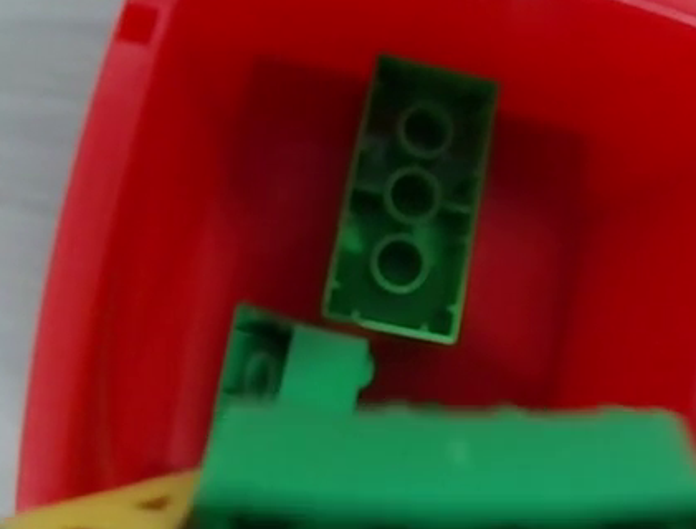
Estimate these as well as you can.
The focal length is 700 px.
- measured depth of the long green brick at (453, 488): 7.6 cm
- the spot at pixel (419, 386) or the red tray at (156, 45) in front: the red tray at (156, 45)
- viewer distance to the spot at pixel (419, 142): 16.2 cm
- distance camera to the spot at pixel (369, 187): 15.9 cm
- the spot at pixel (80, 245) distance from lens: 10.4 cm
